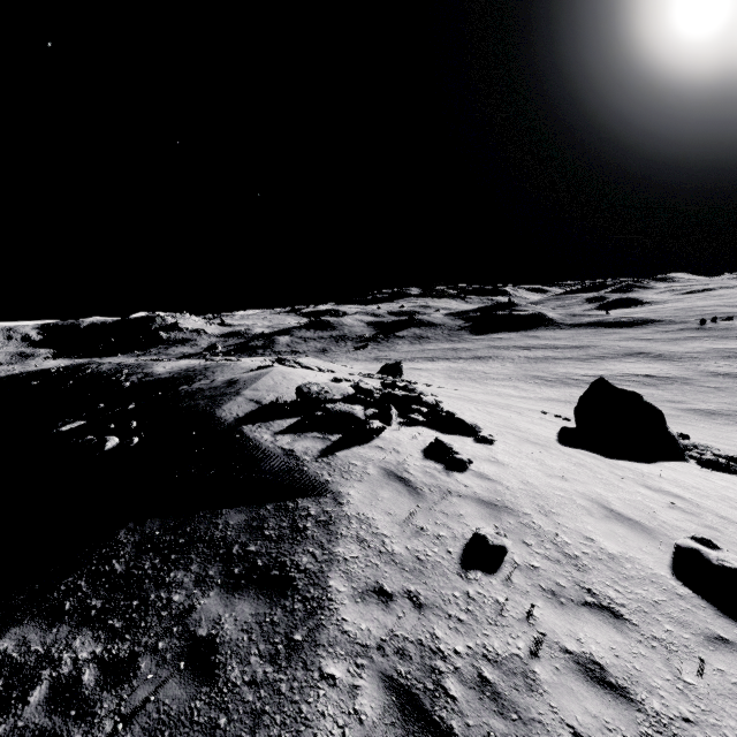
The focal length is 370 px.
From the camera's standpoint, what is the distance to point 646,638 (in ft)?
14.3

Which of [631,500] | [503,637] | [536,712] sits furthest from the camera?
[631,500]

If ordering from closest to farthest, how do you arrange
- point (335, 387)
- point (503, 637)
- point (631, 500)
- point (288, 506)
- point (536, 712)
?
1. point (536, 712)
2. point (503, 637)
3. point (288, 506)
4. point (631, 500)
5. point (335, 387)

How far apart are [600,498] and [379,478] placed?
474cm

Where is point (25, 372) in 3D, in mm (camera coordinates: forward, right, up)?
(51500, -47879, -563)

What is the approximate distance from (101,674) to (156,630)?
562 mm

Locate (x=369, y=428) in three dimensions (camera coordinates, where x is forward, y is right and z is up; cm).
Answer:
(956, 1, -157)

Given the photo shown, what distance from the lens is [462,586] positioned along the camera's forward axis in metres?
4.73

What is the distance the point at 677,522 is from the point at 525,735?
20.2 ft

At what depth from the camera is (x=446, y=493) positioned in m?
6.91

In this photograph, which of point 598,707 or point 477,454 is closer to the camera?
point 598,707

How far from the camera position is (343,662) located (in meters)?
3.65

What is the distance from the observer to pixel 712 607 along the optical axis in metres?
5.02

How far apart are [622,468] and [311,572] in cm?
926

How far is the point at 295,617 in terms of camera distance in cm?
418

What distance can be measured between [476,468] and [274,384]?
8.02 meters

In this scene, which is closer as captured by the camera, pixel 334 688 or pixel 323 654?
pixel 334 688

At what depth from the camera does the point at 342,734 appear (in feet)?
10.2

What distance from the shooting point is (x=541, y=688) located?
363 cm

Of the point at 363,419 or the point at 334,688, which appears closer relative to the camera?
the point at 334,688

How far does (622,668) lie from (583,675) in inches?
20.4

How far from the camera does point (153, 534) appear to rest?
5977 millimetres

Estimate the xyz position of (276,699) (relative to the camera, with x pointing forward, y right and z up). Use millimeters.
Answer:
(3379, -839, -3036)
